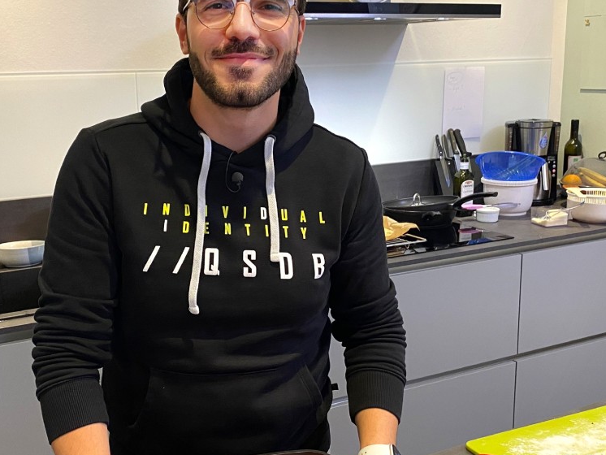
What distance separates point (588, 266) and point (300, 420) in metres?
1.87

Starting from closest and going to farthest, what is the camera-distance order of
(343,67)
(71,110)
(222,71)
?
(222,71) < (71,110) < (343,67)

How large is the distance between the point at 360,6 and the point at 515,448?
166 centimetres

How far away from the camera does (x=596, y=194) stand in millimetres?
3051

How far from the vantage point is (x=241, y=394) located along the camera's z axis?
1.25 metres

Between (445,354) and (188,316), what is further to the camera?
(445,354)

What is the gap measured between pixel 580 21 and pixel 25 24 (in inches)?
90.1

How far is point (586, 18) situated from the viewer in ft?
11.0

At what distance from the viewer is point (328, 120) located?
296 cm

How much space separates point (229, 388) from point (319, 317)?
0.68 feet

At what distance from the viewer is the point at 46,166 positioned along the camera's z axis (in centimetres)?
242

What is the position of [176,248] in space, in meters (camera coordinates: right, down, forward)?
(-0.20, 0.03, 1.23)

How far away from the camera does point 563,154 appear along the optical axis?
348 cm

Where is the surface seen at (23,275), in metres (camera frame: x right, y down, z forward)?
(-0.82, 0.14, 2.20)

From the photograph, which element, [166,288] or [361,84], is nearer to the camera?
[166,288]

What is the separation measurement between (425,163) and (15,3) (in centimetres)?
171

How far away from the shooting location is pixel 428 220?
2.57m

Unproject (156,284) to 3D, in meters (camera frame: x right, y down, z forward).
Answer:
(-0.23, 0.09, 1.21)

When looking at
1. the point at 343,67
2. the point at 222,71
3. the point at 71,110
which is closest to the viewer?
the point at 222,71

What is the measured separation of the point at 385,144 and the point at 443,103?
33cm

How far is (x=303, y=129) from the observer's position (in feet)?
4.38

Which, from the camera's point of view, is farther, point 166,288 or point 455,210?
point 455,210

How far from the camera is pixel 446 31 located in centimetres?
320
